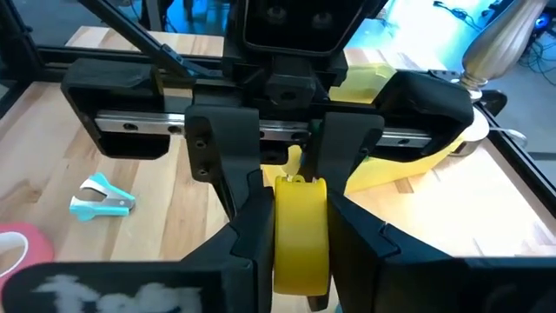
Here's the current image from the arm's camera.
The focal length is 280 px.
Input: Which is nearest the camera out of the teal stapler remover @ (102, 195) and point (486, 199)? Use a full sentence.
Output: In this photo, of the teal stapler remover @ (102, 195) and point (486, 199), the one closer to the camera is the teal stapler remover @ (102, 195).
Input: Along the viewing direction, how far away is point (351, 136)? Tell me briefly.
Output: The depth of point (351, 136) is 12.0 cm.
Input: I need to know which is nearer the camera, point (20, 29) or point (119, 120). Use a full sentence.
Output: Weighing point (20, 29) against point (119, 120) for camera distance, the nearer is point (119, 120).
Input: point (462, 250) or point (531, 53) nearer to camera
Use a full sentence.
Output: Comparing point (462, 250) and point (531, 53), the smaller distance from the camera belongs to point (462, 250).
